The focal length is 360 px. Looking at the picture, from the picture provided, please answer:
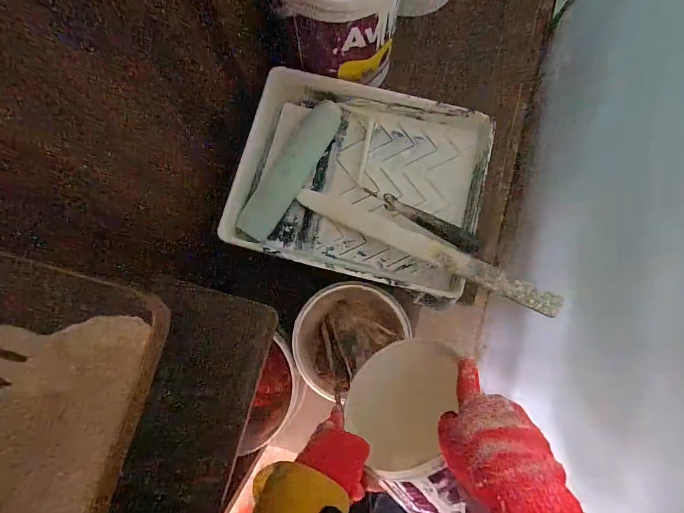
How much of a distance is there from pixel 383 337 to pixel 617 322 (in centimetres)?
37.7

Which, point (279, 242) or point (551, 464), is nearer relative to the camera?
point (551, 464)

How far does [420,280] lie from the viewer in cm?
52.4

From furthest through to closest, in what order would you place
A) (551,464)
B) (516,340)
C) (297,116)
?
1. (516,340)
2. (297,116)
3. (551,464)

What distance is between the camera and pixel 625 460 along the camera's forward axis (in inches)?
20.65

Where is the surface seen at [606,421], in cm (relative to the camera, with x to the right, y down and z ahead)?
(41.2, 25.7, 56.4)

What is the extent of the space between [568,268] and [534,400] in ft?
0.90

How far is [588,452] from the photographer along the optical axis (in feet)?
1.94

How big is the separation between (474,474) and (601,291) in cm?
44.3

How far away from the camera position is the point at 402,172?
1.847 feet

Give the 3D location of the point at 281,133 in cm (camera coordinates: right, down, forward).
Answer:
(-9.1, -18.7, 55.1)

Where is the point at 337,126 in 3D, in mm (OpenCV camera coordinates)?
(-8, -206, 574)

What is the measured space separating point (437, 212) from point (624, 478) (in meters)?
0.47

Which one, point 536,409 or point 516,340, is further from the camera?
point 516,340

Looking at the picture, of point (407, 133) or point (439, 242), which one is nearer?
point (439, 242)

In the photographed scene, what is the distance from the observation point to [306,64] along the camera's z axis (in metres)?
0.53

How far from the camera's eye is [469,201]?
532mm

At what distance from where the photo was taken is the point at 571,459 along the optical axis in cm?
62.1

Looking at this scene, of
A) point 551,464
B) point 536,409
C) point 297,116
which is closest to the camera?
point 551,464

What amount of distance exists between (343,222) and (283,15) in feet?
0.92

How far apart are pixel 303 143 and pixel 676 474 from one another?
0.66 meters

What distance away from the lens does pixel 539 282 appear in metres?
0.74

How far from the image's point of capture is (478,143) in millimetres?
541
